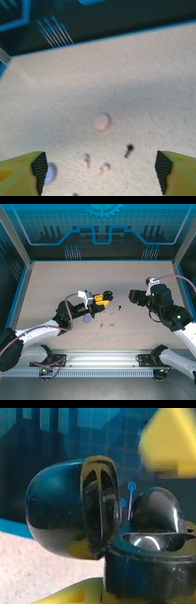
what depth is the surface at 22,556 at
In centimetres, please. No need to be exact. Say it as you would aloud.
seventy-four centimetres
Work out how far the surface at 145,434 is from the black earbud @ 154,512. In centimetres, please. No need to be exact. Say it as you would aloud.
eleven centimetres
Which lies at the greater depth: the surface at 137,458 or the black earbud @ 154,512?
the surface at 137,458
